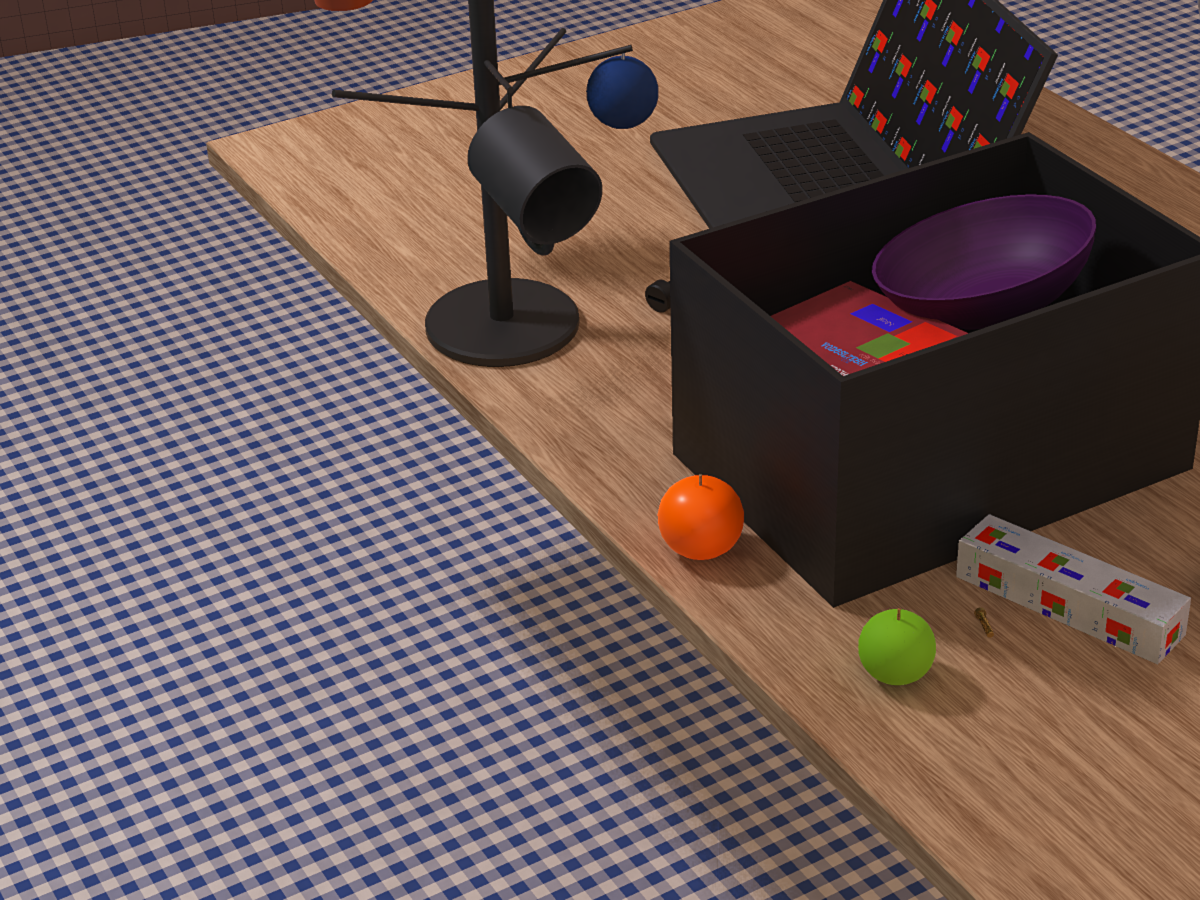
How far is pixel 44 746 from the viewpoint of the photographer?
2924 mm

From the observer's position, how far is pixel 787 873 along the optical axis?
2694 millimetres

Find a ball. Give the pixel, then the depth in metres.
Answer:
[622,92], 2.033 metres

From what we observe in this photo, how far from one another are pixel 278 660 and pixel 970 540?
1431 millimetres

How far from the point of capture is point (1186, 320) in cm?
188.3

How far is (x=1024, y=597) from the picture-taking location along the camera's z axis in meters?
1.830

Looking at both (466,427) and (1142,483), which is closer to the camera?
(1142,483)

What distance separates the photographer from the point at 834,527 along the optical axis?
5.900 feet

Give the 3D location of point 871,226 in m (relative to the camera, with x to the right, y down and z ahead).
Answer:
(0.242, -0.199, 2.005)

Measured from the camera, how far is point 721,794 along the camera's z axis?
2.809 meters

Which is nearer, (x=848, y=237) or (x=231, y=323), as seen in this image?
(x=848, y=237)

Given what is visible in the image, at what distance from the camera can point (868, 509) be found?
1804 mm

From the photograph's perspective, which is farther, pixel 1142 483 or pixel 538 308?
pixel 538 308

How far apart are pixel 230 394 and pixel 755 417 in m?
1.887

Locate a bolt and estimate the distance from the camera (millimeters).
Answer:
(984, 621), 1810 millimeters

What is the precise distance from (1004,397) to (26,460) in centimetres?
205.0

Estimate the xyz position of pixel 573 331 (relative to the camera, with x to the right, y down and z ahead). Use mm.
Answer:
(-26, -116, 2193)

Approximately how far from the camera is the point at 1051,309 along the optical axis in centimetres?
179.6

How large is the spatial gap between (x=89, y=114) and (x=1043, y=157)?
2846mm
